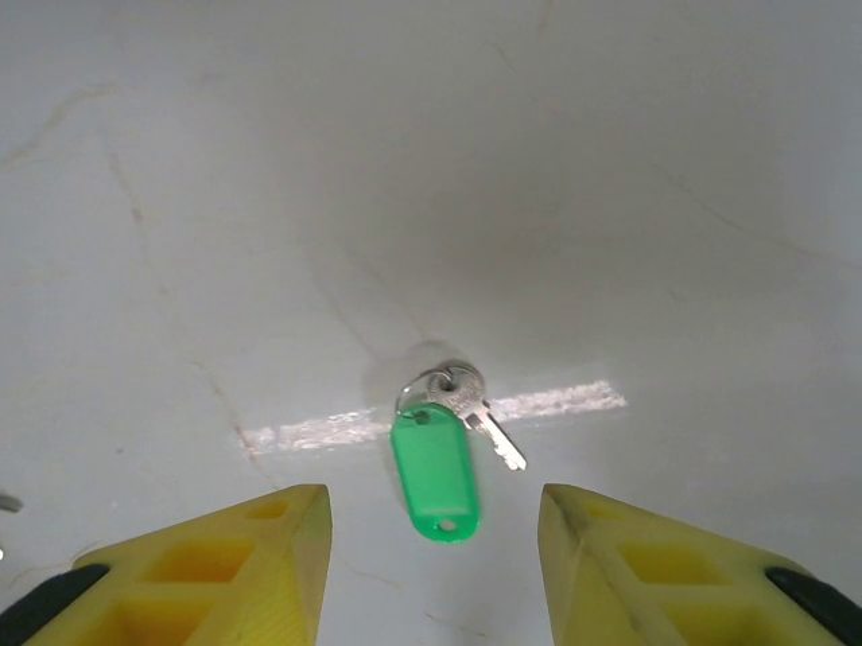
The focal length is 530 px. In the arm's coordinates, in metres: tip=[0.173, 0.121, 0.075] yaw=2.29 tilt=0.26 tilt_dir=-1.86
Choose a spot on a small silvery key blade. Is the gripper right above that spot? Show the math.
Small silvery key blade: at (462, 393)
Where the gripper would land: (465, 389)
Gap right in the picture ≈ -0.001 m
Gap up in the picture ≈ -0.002 m
Picture right, in the arm's axes = (cos(yaw), sin(yaw)) = (cos(2.29), sin(2.29)) = (-0.659, 0.752)
Picture up, in the arm's axes = (-sin(yaw), cos(yaw)) = (-0.752, -0.659)
Move = gap right × picture right + gap up × picture up = -0.001 × (-0.659, 0.752) + (-0.002) × (-0.752, -0.659) = (0.002, 0.001) m
Goal = tip + move = (0.173, 0.121) + (0.002, 0.001) = (0.175, 0.122) m
Length of the move = √(0.002² + 0.001²) = 0.002 m
Lined up (within 0.02 m)? 0.002 < 0.02, so yes
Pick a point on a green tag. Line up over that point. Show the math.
Green tag: at (428, 436)
Where the gripper would land: (465, 389)
Gap right in the picture ≈ -0.011 m
Gap up in the picture ≈ -0.014 m
Picture right, in the arm's axes = (cos(yaw), sin(yaw)) = (cos(2.29), sin(2.29)) = (-0.659, 0.752)
Picture up, in the arm's axes = (-sin(yaw), cos(yaw)) = (-0.752, -0.659)
Move = gap right × picture right + gap up × picture up = -0.011 × (-0.659, 0.752) + (-0.014) × (-0.752, -0.659) = (0.018, 0.001) m
Goal = tip + move = (0.173, 0.121) + (0.018, 0.001) = (0.191, 0.122) m
Length of the move = √(0.018² + 0.001²) = 0.018 m
Already lined up (within 0.02 m)? 0.018 < 0.02, so yes
